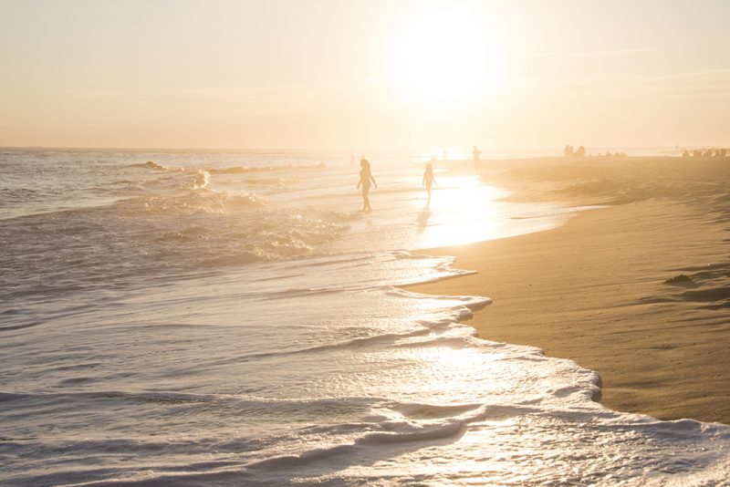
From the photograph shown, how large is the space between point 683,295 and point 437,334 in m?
2.53

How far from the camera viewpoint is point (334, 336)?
231 inches

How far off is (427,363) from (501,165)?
49.6 meters

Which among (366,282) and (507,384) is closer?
(507,384)

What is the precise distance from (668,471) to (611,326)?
2591 mm

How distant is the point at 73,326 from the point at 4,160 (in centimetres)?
8150

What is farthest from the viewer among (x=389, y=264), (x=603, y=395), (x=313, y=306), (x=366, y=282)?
(x=389, y=264)

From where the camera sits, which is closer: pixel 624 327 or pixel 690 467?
pixel 690 467

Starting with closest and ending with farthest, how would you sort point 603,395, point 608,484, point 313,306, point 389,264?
1. point 608,484
2. point 603,395
3. point 313,306
4. point 389,264

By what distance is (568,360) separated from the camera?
477cm

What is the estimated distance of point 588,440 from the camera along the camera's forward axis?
11.2 feet

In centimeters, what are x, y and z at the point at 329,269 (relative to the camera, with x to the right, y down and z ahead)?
(-58, 43, 1017)

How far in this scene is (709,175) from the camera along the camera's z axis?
848 inches

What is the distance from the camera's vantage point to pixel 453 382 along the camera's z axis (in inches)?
174

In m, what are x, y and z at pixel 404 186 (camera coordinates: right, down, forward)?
(2.30, -3.31, 35.66)

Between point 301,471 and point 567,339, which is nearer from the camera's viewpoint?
point 301,471

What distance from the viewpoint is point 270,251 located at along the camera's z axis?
12992 millimetres

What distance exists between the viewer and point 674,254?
8.17 m

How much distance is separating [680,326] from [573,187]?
730 inches

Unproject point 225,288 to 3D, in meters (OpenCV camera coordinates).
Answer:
(-2.06, 0.67, 9.11)

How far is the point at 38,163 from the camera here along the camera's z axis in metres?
66.9

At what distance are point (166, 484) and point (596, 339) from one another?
3.64 metres

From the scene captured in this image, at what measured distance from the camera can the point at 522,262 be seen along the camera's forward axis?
9195mm
